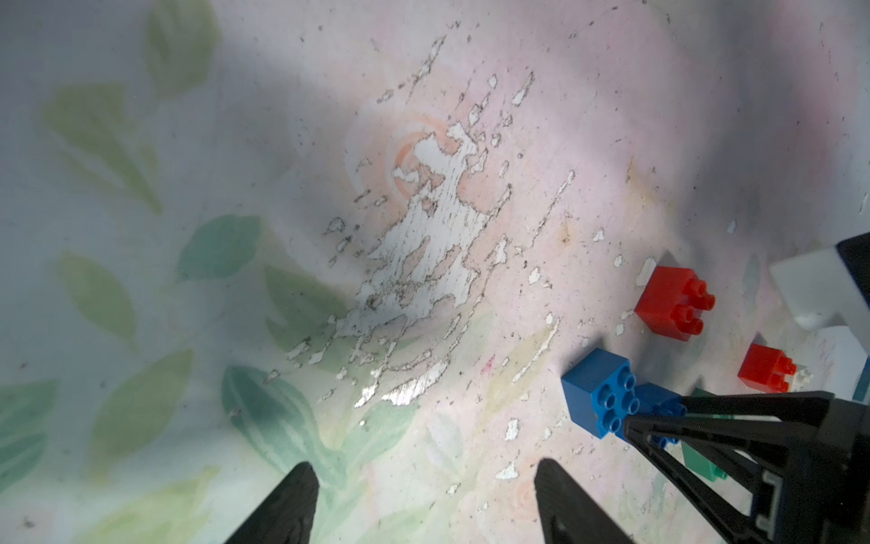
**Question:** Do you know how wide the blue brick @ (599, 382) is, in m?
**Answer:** 0.037 metres

